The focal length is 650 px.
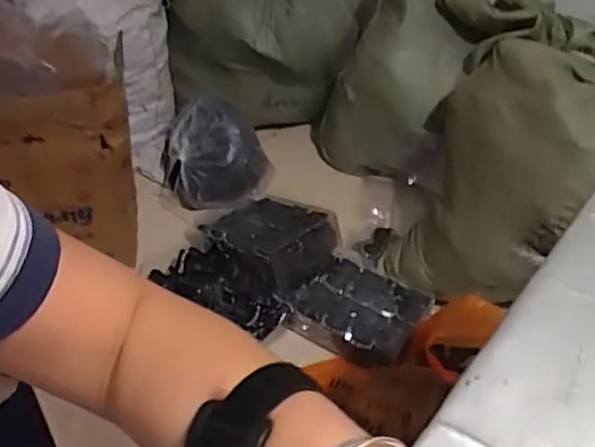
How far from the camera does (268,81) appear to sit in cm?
164.3

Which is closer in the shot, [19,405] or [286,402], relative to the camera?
[286,402]

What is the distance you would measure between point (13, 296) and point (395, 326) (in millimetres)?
1064

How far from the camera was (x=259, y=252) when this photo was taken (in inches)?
50.08

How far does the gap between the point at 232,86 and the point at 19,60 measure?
0.611 metres

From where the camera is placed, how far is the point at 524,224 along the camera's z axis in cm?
117.7

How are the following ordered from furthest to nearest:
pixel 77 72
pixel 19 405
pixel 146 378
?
pixel 77 72, pixel 19 405, pixel 146 378

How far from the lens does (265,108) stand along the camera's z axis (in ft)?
5.628

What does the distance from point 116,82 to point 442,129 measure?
2.248 ft

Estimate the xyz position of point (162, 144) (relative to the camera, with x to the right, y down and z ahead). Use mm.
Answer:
(-338, -198, 1628)

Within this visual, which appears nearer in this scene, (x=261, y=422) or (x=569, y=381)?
(x=261, y=422)

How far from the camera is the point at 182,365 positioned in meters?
0.289

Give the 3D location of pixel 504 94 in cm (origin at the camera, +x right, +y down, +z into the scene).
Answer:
(38.2, -23.8, 119.0)

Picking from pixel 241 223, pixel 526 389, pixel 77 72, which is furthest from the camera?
pixel 241 223

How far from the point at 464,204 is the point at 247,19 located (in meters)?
0.694

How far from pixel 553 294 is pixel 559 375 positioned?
0.075 m

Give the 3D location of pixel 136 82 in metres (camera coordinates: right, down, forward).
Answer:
(-0.381, -0.333, 1.538)

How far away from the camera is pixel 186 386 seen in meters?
0.285

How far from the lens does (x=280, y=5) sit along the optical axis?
154.1cm

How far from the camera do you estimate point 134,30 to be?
144.6cm

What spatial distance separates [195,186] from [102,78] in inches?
15.75

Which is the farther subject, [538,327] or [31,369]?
[538,327]

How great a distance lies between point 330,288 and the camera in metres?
1.291
